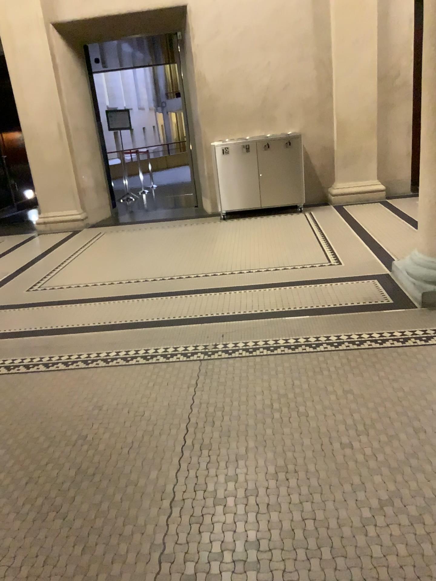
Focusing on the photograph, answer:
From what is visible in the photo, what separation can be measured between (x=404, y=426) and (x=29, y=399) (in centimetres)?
191

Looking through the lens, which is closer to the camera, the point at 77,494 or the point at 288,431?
the point at 77,494

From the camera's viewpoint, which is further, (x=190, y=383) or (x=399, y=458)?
(x=190, y=383)

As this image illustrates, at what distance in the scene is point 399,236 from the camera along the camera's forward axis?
4715mm

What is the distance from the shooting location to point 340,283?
12.5ft

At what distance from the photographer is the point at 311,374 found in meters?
2.57

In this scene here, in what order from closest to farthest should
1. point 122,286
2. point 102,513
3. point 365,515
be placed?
1. point 365,515
2. point 102,513
3. point 122,286

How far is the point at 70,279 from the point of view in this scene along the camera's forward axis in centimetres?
462

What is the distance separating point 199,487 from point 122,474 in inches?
13.4

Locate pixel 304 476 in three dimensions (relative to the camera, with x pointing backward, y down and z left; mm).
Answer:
(-1859, 738, -335)

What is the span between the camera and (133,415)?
2381mm

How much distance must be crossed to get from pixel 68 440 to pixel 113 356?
849 mm

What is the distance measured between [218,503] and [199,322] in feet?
5.62

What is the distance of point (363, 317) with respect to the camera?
318 cm

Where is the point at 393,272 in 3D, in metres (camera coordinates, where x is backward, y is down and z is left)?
(-3.75, -0.09, -1.36)

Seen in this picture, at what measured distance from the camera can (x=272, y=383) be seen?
8.30 feet

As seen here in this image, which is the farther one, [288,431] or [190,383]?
[190,383]

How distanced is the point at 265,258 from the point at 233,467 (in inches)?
116

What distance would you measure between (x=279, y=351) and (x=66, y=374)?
1270 millimetres

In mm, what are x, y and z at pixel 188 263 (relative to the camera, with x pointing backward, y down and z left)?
(-4773, -205, 280)

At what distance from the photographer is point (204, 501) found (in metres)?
1.80

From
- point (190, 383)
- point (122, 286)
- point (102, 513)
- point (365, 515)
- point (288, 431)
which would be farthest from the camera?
point (122, 286)

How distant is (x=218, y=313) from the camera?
3.51 metres
